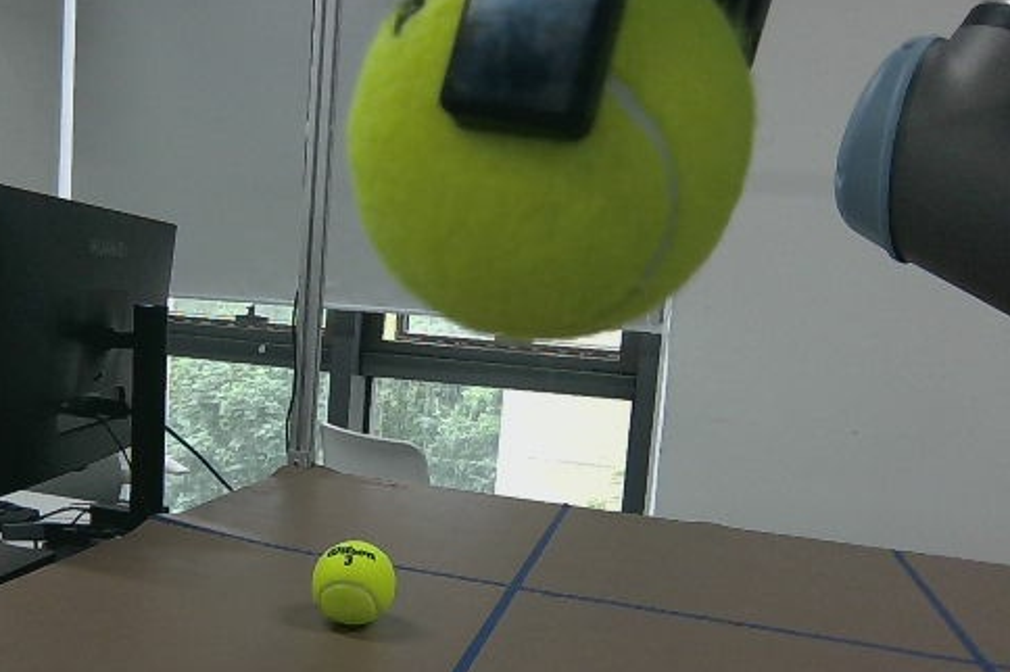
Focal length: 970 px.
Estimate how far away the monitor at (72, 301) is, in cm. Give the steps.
True size ≈ 31.4 cm
Edges: (53, 477), (84, 203)
Size in the image = √((84 − 53)² + (477 − 203)²) = 276 px
Depth = focal length × true size ÷ size in the image = 970 × 31.4 ÷ 276 = 110.4 cm
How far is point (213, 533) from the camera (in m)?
1.029
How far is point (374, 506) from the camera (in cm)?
121.2
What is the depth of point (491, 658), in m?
0.744
